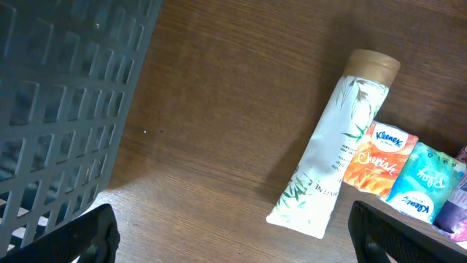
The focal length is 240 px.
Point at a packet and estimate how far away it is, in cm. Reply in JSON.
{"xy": [384, 149], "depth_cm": 25.4}
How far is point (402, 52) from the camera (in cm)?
26.9
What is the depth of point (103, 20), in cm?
18.5
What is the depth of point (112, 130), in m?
0.268
